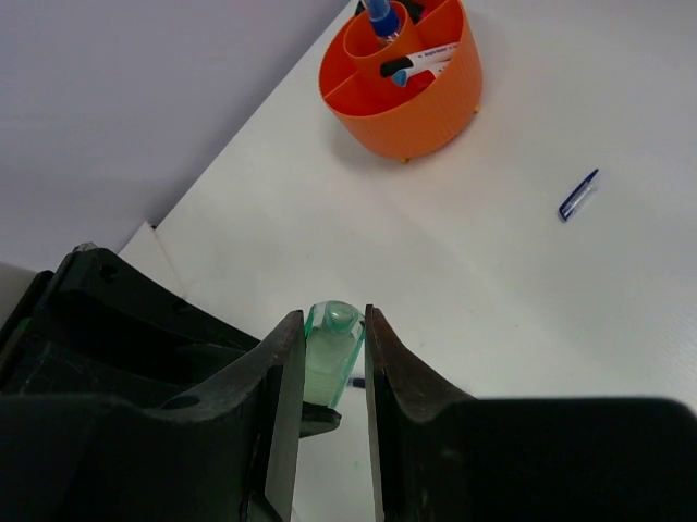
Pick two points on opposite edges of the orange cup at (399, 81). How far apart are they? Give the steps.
Actual size ~ 15.6 cm
Opposite edges: (318, 81), (481, 81)
Size in the image = 481 - 318 = 163 px
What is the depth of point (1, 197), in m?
0.541
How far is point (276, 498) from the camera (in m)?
0.088
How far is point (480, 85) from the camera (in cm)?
40.6
